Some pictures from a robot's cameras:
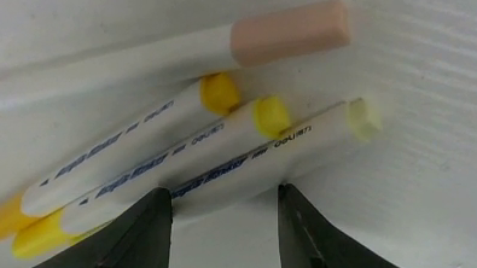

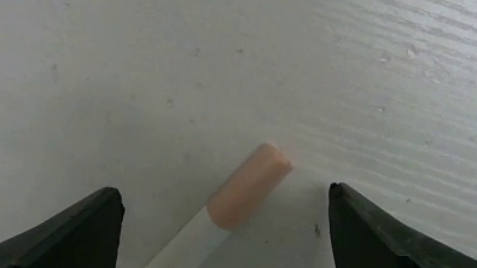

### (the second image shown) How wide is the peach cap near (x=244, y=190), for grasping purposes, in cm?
1.3 cm

